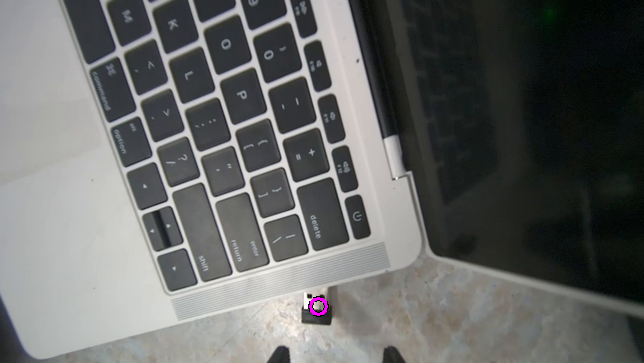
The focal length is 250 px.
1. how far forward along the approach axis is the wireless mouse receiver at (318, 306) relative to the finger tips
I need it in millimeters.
27
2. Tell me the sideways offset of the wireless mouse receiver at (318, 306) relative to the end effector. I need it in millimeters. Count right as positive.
-11
